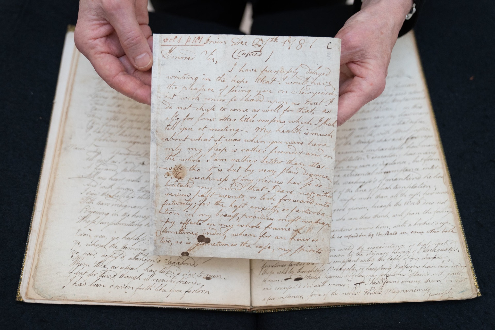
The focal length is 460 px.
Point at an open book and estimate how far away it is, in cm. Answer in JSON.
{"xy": [364, 222], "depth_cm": 43.7}
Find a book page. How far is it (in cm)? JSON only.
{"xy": [384, 209], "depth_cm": 44.1}
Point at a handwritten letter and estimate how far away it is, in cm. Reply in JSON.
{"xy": [244, 145], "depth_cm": 38.7}
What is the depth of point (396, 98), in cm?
48.2
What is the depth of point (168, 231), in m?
0.398
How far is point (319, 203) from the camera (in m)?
0.391
